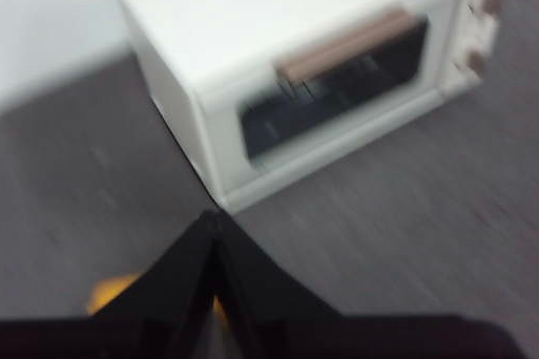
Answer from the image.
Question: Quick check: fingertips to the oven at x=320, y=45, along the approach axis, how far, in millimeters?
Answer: about 315mm

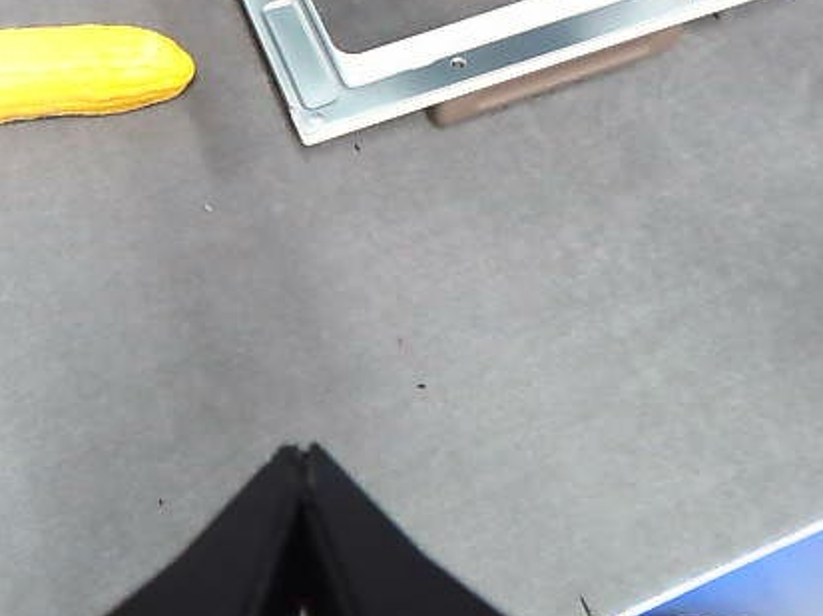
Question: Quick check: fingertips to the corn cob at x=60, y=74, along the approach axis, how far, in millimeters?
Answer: about 368mm

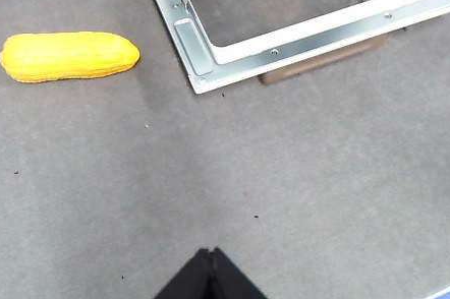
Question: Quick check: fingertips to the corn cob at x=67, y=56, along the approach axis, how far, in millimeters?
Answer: about 363mm

